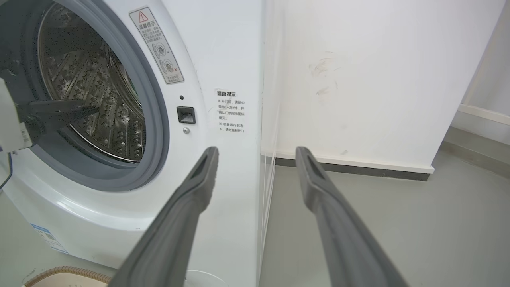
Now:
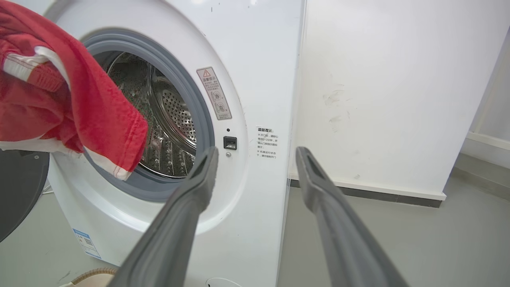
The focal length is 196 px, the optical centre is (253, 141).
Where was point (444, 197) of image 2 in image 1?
[432, 171]
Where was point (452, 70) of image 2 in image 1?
[448, 33]
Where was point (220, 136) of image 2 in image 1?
[172, 106]
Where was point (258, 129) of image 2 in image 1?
[217, 93]
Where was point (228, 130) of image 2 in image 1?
[181, 97]
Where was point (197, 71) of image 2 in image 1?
[130, 14]
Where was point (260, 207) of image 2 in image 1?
[230, 193]
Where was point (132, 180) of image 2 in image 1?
[86, 168]
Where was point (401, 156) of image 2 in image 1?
[391, 130]
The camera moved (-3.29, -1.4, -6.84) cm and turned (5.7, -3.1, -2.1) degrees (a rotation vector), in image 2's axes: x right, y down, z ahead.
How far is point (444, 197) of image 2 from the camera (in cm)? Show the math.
Same point in image 1: (432, 171)
Lens distortion: too large to triangulate
Estimated depth ≈ 82.0 cm
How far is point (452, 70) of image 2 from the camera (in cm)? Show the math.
Same point in image 1: (448, 33)
Lens distortion: too large to triangulate
Estimated depth ≈ 66.2 cm
